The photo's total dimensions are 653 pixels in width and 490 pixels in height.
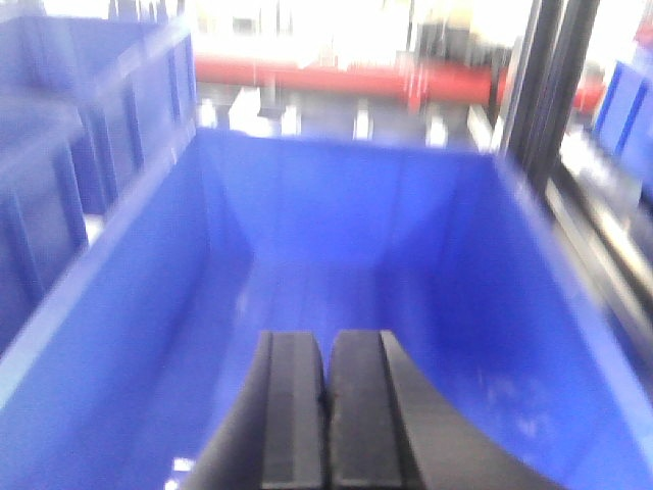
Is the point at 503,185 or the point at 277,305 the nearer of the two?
the point at 503,185

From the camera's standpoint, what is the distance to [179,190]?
50.5 cm

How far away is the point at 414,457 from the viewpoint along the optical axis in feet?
0.237

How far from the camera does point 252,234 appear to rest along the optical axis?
0.616 meters

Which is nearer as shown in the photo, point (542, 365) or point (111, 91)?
point (542, 365)

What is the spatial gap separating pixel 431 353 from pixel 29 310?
40.2 cm

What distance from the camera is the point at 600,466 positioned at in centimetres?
29.5

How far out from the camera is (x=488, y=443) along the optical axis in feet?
0.248

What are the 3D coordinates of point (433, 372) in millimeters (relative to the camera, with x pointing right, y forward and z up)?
(106, 505, -143)

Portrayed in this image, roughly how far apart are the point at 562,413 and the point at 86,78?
1.028 metres

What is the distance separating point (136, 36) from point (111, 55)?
0.067 metres

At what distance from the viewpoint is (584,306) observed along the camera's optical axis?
0.350 meters

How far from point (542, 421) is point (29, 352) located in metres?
0.342

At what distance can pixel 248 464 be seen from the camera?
0.244 ft

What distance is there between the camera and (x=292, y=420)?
0.277 ft

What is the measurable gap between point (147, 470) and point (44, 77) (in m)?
0.898

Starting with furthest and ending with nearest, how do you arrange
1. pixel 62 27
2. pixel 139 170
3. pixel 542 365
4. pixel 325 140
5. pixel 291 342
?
1. pixel 62 27
2. pixel 139 170
3. pixel 325 140
4. pixel 542 365
5. pixel 291 342

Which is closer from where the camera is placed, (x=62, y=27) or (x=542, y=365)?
(x=542, y=365)

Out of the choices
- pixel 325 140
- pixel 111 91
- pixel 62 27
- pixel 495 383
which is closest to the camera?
pixel 495 383

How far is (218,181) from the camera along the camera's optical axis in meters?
0.581

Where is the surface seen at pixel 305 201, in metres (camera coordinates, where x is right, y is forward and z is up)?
(-0.024, 0.590, 0.031)

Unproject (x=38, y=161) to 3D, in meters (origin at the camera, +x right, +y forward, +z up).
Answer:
(-0.278, 0.494, 0.064)

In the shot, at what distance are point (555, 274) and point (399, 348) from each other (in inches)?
12.31
